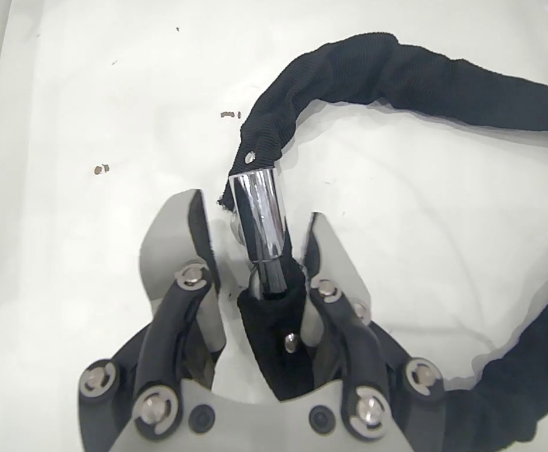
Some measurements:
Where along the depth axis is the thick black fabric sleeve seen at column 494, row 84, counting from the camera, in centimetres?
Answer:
13.1 centimetres.
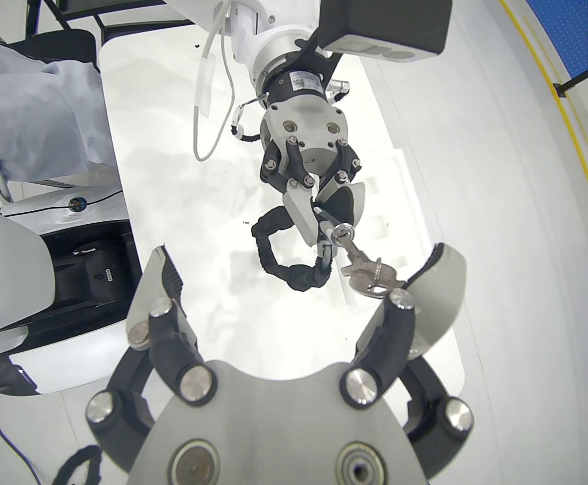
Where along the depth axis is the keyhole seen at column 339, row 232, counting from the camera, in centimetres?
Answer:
15.8 centimetres.
